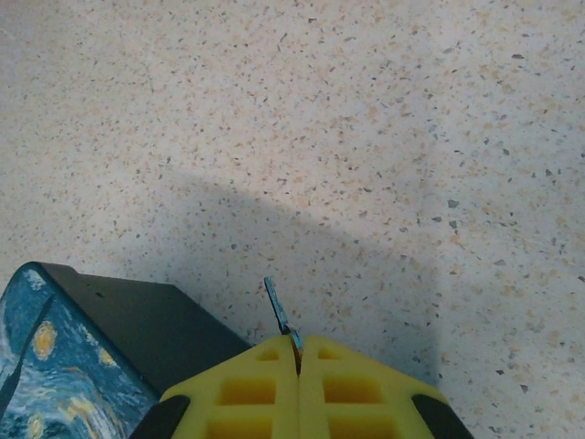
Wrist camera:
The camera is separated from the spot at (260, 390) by 7.3 centimetres.
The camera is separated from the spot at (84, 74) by 29.5 centimetres.
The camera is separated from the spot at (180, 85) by 24.0 centimetres.
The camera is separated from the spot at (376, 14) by 18.7 centimetres.
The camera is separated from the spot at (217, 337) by 16.0 centimetres.
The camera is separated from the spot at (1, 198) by 30.9 centimetres.
